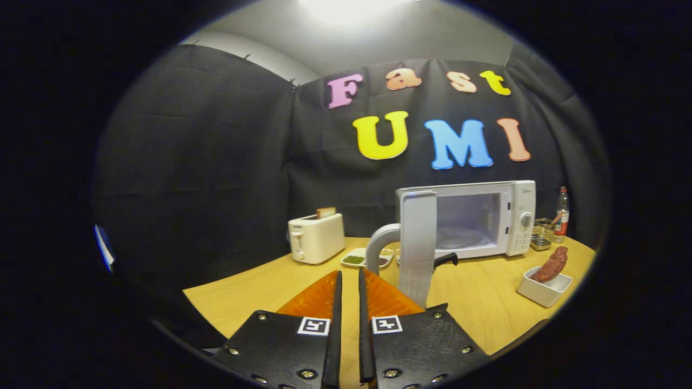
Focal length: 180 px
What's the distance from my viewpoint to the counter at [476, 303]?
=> 0.215 m
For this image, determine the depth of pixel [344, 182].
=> 0.949 m
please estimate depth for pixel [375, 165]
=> 0.895 m
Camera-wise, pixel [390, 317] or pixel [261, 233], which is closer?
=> pixel [390, 317]
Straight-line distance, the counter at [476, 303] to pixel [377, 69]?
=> 1.437 m
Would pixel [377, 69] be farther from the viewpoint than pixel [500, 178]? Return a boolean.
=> true
